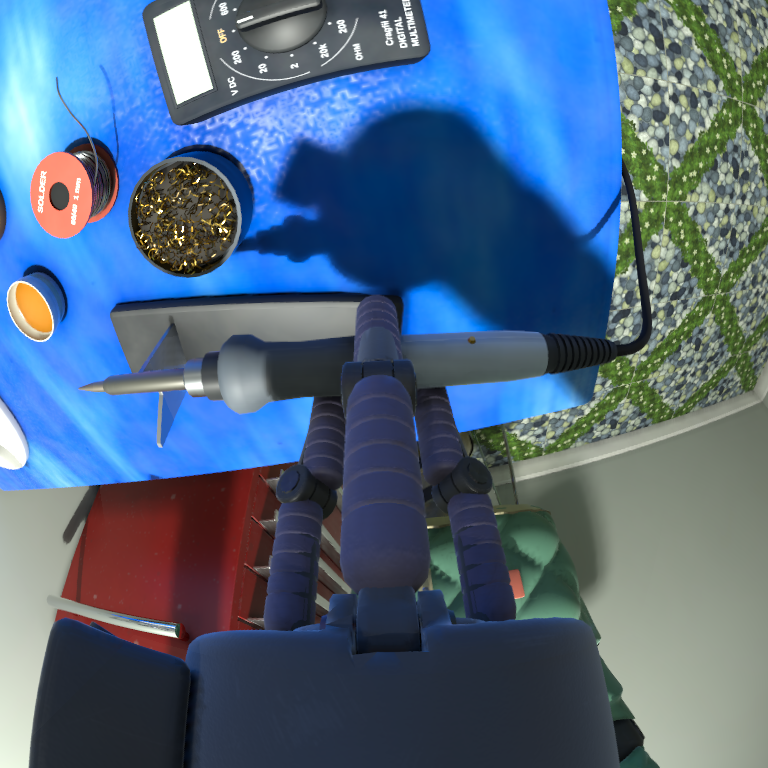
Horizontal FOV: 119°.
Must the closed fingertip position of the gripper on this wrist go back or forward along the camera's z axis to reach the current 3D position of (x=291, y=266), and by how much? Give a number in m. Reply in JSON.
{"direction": "forward", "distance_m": 0.082}

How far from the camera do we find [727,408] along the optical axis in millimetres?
1472

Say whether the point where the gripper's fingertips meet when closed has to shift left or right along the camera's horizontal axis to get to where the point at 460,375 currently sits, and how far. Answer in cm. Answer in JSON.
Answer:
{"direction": "right", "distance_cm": 2.8}

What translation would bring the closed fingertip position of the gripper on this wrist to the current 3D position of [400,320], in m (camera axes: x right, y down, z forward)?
(0.012, -0.039, 0.100)

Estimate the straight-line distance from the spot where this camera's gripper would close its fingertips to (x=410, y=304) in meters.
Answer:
0.119

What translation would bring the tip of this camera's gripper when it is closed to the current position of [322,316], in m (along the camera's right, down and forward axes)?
(-0.037, -0.041, 0.094)

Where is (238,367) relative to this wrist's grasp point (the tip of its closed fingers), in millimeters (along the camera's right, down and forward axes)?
(-46, -4, -18)

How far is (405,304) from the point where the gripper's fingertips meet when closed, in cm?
11.8

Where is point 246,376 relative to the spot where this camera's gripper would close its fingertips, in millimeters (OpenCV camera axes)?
(-43, -1, -17)

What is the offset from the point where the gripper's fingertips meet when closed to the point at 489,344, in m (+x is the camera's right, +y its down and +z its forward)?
(0.038, -0.012, -0.009)

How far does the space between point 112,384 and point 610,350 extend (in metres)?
0.202

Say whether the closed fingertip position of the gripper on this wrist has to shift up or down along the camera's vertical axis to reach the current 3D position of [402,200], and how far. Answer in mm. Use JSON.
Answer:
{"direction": "up", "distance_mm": 103}

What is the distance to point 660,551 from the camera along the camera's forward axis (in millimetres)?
1128

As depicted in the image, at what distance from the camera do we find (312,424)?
12.5 centimetres

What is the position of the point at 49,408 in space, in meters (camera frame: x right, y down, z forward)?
(-0.352, 0.026, 0.277)

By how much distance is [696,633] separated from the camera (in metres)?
0.821

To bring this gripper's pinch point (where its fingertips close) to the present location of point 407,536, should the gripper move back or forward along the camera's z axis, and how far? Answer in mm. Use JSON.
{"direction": "back", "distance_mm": 83}

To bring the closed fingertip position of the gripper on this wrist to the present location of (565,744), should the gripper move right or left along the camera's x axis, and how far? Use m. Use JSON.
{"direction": "right", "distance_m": 0.023}
